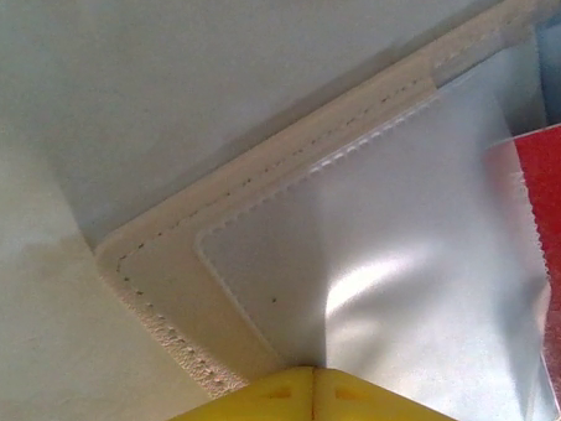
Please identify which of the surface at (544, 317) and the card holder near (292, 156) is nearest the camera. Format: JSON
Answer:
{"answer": "card holder near (292, 156)"}
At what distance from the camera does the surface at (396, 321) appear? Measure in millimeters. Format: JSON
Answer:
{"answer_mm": 91}
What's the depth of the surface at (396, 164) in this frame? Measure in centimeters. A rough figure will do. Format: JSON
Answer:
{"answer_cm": 8}
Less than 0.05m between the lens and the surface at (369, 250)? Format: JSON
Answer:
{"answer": false}
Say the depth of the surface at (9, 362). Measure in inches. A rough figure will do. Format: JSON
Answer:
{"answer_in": 3}
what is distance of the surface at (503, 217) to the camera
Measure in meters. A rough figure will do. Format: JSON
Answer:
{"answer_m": 0.09}
